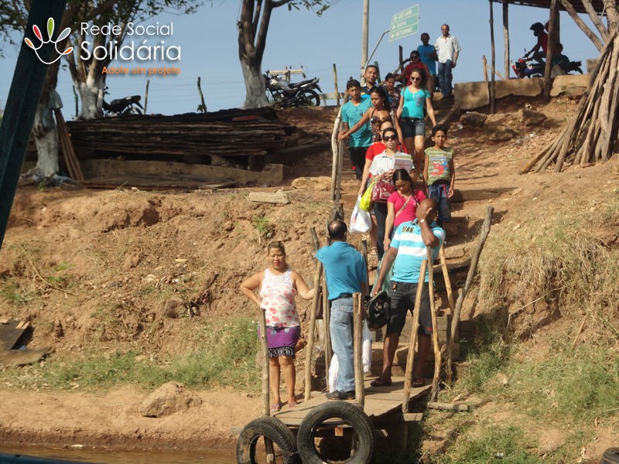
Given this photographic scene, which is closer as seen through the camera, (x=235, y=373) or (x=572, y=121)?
(x=235, y=373)

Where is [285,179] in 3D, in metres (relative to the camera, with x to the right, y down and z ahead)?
(-0.50, -1.12, 25.25)

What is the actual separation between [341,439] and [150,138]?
50.7 feet

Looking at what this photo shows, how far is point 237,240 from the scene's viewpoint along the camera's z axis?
18547mm

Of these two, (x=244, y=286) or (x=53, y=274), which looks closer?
(x=244, y=286)

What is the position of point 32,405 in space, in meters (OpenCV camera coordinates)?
(-3.15, 1.98, 13.45)

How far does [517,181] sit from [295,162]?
31.6 ft

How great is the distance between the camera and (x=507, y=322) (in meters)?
12.8

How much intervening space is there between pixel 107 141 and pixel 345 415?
17813 mm

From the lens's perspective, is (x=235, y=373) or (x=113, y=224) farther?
(x=113, y=224)

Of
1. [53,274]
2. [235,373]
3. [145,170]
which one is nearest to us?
[235,373]

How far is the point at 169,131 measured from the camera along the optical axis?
25.6 metres

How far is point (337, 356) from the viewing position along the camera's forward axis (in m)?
10.3

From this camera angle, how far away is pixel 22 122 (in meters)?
3.88

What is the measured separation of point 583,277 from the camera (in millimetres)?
12437

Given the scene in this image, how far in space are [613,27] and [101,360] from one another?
918cm

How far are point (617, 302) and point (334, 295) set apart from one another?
3.47 m

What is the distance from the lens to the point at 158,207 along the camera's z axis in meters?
19.8

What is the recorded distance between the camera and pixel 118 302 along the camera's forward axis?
1698cm

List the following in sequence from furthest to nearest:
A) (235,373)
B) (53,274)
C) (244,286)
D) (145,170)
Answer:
(145,170)
(53,274)
(235,373)
(244,286)

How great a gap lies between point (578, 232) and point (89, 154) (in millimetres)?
15388

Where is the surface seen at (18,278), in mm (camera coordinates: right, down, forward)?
(-4421, 710, 17906)

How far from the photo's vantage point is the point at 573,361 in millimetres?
11547
